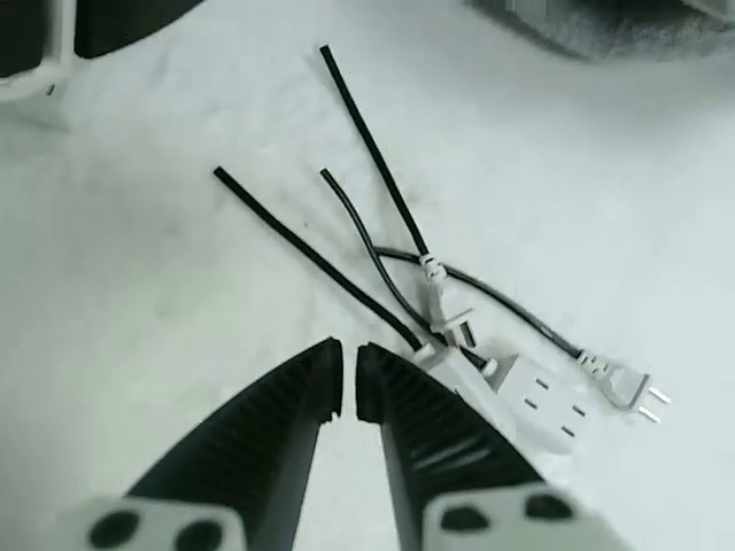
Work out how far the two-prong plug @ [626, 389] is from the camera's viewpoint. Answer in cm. Roughly 27.9 centimetres.
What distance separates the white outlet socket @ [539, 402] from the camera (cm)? Close to 25.7 centimetres.
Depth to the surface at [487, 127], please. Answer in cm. I'd say 30.7 centimetres.
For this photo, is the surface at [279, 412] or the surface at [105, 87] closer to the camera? The surface at [279, 412] is nearer the lens.
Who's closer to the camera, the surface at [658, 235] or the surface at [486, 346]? The surface at [486, 346] is closer.
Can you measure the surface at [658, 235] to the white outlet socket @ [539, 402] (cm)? Straight line: 14.2 centimetres.
